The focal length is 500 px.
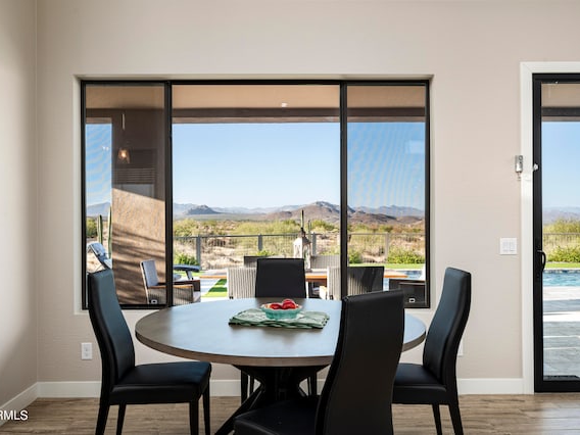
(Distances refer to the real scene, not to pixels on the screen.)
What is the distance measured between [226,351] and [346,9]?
2.82m

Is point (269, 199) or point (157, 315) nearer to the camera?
point (157, 315)

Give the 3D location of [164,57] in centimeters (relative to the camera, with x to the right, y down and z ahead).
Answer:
(-93, -118, 367)

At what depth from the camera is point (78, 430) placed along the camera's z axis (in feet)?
9.84

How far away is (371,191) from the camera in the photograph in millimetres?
3896

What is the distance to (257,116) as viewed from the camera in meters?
3.90

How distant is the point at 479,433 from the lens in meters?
2.99

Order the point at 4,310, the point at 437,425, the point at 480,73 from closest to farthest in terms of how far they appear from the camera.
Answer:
the point at 437,425 → the point at 4,310 → the point at 480,73

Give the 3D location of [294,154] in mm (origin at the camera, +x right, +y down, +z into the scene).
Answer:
(36, -493, 3909)

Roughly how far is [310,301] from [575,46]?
278 centimetres

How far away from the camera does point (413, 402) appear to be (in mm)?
2422

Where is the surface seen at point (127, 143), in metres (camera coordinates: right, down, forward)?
(-1.25, -0.57, 3.80)

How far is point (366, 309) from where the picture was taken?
1709 millimetres

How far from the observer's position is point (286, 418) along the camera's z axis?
1.96 metres

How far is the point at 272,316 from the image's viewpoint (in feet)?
7.95

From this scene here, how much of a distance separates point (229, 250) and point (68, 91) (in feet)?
5.50

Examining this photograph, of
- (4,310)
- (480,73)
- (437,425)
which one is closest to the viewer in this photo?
(437,425)

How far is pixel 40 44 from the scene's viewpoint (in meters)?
3.63

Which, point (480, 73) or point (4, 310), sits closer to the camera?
point (4, 310)

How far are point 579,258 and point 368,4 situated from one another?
99.0 inches

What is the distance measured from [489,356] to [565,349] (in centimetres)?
62

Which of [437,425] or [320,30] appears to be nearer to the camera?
[437,425]

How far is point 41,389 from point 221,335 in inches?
86.8
